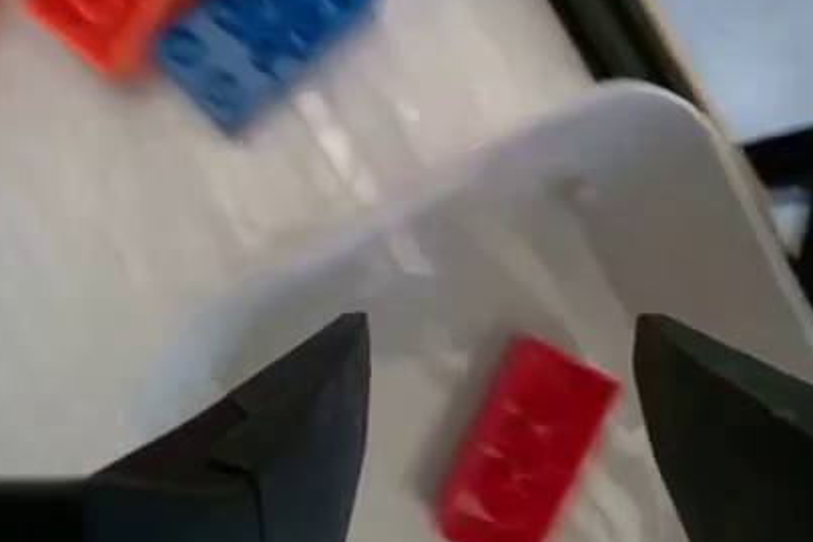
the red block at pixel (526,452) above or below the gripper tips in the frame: below
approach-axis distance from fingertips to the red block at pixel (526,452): 70 millimetres
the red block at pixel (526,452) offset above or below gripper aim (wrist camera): down 77 millimetres
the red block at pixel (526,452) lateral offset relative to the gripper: right 19 millimetres
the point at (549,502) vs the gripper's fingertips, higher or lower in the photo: lower
